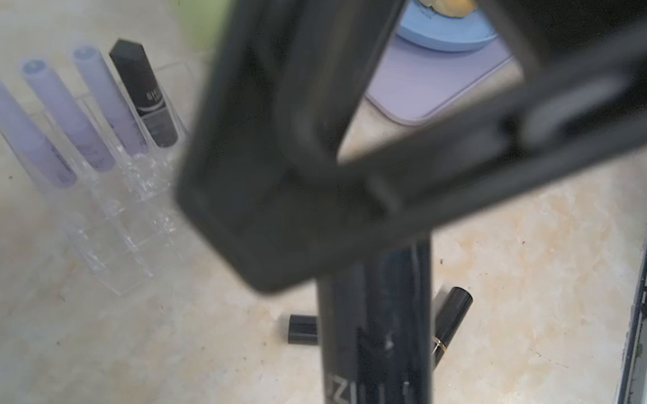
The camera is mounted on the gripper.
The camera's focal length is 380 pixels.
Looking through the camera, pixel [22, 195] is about 0.313 metres away.
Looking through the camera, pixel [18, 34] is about 0.398 metres away.
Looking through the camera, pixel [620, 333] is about 0.285 metres away.
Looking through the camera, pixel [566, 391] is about 0.258 metres away.
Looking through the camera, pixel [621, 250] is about 0.327 metres away.
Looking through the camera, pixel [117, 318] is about 0.269 metres away.
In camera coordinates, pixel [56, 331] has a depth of 0.263 metres.
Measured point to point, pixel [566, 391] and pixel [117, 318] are 0.333 metres apart.
